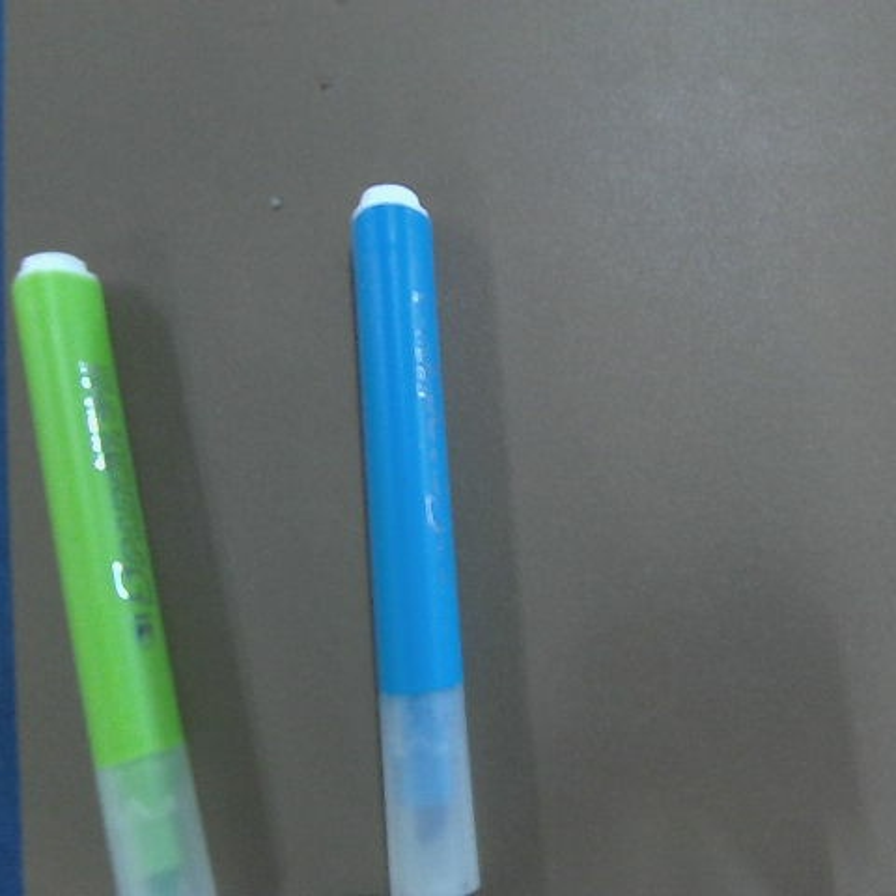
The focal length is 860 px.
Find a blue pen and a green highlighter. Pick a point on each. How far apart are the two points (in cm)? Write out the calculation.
Blue pen: at (413, 564), depth: about 14.9 cm
Green highlighter: at (127, 689), depth: about 14.8 cm
Difference across the image: about 5.3 cm
Depth difference = 14.9 - 14.8 = 0.1 cm
Total distance = sqrt(difference across the image^2 + depth difference^2) = sqrt(5.3^2 + 0.1^2) = 5.3 cm
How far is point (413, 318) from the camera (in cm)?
15.9
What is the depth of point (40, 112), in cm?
18.1
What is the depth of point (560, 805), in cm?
15.9
